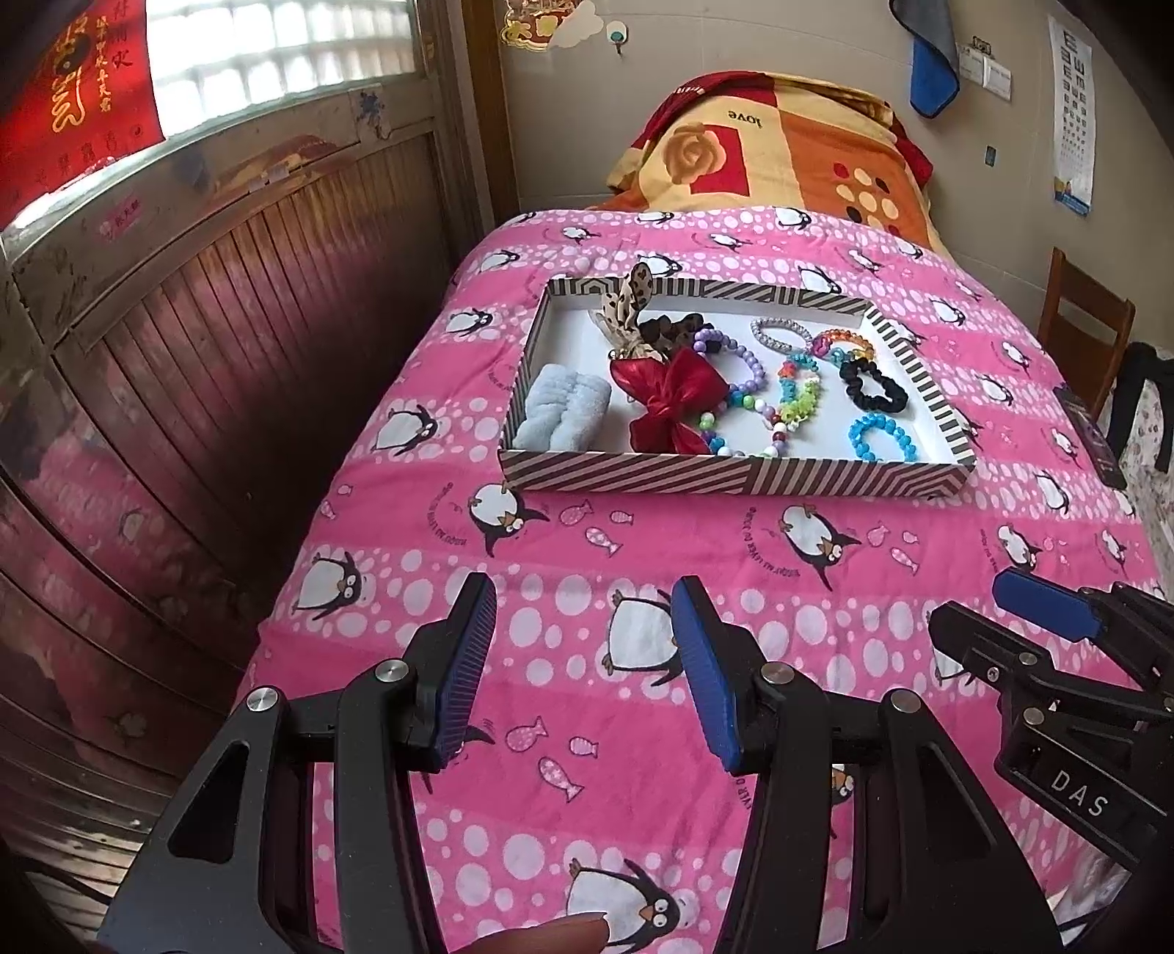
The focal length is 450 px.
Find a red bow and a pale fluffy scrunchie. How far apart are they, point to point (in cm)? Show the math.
Red bow: pixel (682, 389), depth ≈ 29.7 cm
Pale fluffy scrunchie: pixel (564, 402), depth ≈ 27.3 cm
Difference in the image plane ≈ 8.0 cm
Depth difference = 29.7 - 27.3 = 2.4 cm
Straight-line distance = sqrt(difference in the image plane^2 + depth difference^2) = sqrt(8.0^2 + 2.4^2) = 8.4 cm
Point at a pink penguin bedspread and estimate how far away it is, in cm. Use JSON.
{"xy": [585, 793], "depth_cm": 16.7}
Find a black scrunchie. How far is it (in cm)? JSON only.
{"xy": [894, 402], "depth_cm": 29.8}
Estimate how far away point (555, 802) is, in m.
0.165
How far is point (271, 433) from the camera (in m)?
0.355
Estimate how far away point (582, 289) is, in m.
0.397
